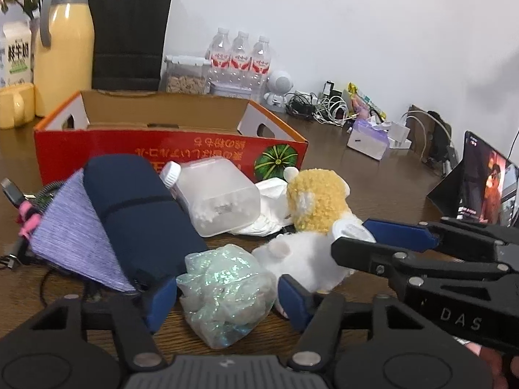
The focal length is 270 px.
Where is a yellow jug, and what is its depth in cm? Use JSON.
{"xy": [64, 39], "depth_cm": 37.8}
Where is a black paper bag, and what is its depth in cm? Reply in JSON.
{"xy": [129, 12], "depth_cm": 48.9}
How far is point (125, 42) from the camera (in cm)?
53.1
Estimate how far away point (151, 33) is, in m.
0.532
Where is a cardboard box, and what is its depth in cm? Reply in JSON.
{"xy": [99, 134], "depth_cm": 24.5}
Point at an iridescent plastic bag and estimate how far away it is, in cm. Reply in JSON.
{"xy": [228, 292], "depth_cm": 15.2}
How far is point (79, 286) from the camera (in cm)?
17.9
